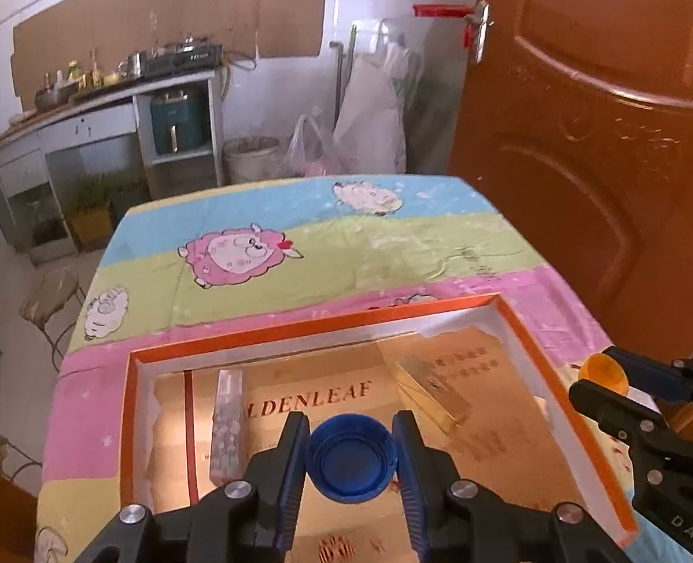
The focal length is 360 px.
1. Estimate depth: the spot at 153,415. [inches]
8.4 in.
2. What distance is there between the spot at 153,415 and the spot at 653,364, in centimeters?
31.5 cm.
